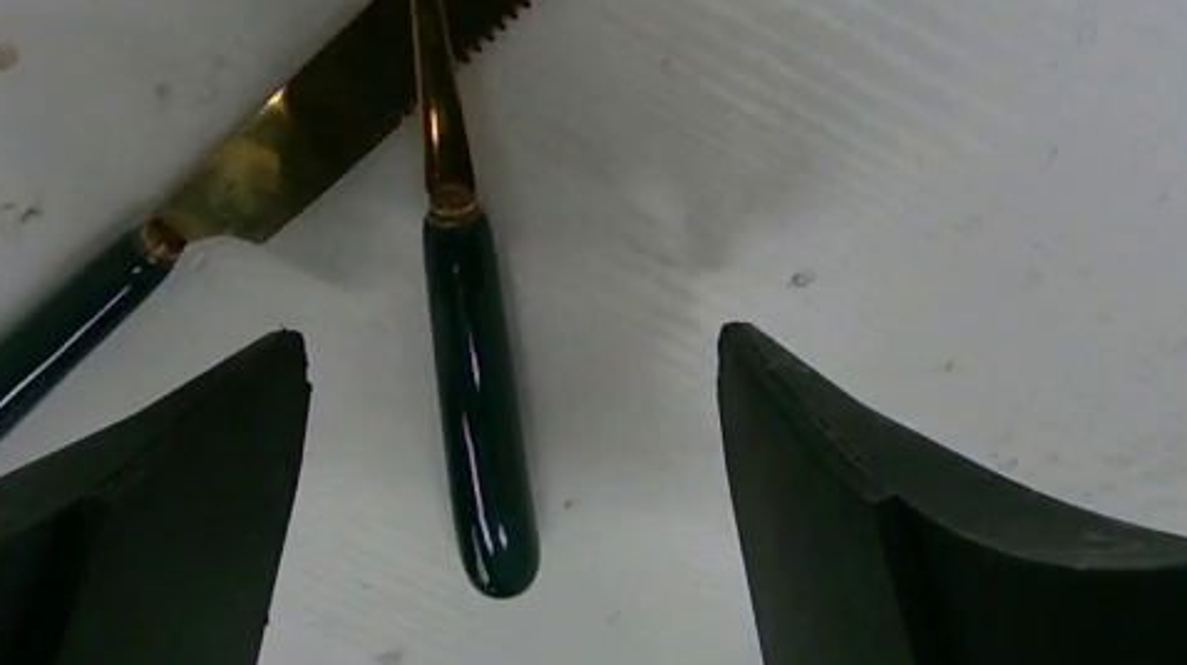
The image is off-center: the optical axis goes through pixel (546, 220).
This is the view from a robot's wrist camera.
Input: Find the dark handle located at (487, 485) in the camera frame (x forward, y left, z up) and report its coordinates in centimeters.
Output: (17.1, 1.0, -4.6)
